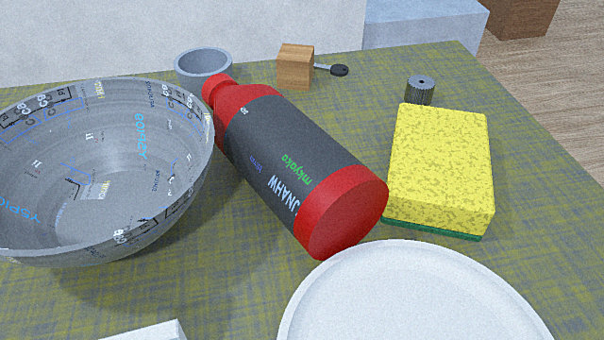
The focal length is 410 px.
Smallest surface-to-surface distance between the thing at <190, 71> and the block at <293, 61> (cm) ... 4.1
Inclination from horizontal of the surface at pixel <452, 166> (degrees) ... 0
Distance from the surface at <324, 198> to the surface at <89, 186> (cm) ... 18.1
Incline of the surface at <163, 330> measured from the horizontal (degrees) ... 0
